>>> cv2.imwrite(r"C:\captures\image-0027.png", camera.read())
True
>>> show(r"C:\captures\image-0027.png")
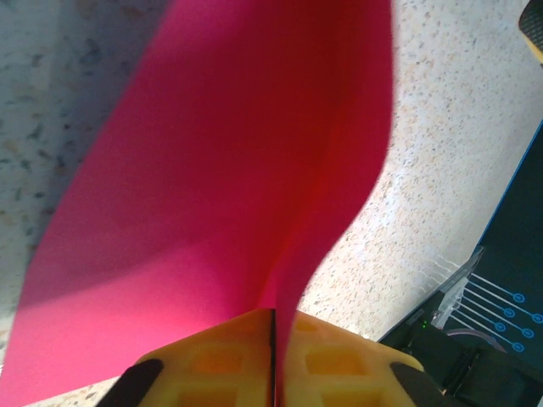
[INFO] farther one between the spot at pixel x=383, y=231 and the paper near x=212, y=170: the spot at pixel x=383, y=231
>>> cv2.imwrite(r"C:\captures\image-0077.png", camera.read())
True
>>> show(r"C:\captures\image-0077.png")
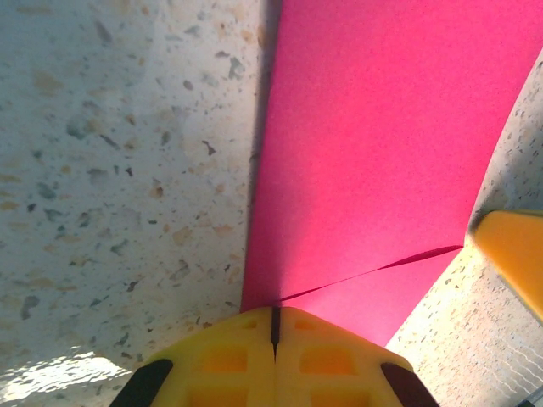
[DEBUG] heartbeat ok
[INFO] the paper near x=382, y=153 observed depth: 0.087 m
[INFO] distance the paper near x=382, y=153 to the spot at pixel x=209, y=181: 0.047 m
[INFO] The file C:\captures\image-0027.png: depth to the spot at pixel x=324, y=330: 0.075 m
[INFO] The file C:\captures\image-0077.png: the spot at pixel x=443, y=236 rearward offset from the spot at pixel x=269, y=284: 0.037 m
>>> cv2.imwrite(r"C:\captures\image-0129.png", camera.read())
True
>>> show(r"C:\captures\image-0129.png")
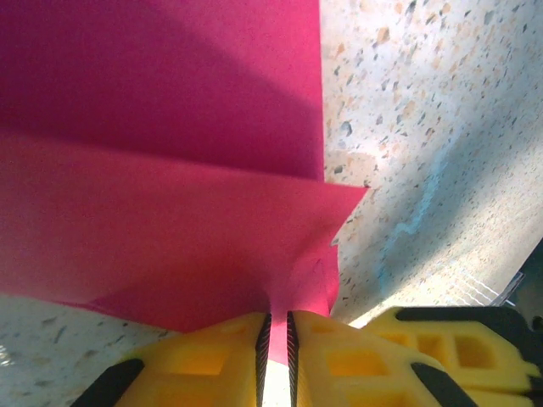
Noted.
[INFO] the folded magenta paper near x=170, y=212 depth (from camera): 0.054 m
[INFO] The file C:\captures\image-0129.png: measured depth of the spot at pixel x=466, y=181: 0.142 m
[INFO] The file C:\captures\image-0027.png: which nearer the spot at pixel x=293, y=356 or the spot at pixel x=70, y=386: the spot at pixel x=293, y=356
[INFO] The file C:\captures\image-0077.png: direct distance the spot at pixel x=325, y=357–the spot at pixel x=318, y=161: 0.043 m
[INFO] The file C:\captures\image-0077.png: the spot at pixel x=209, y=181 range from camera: 0.066 m
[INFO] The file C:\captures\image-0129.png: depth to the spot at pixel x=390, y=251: 0.128 m
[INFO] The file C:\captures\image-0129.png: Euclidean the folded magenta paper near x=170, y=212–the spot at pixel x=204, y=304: 0.028 m
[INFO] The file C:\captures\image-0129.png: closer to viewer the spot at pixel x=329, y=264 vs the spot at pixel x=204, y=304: the spot at pixel x=204, y=304
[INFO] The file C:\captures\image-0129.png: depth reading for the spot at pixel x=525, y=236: 0.352 m
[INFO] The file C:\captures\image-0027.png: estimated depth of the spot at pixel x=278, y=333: 0.075 m
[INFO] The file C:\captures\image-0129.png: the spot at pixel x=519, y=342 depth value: 0.100 m
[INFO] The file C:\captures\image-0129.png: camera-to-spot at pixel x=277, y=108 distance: 0.057 m
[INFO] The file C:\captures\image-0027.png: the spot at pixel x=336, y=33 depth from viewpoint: 0.111 m
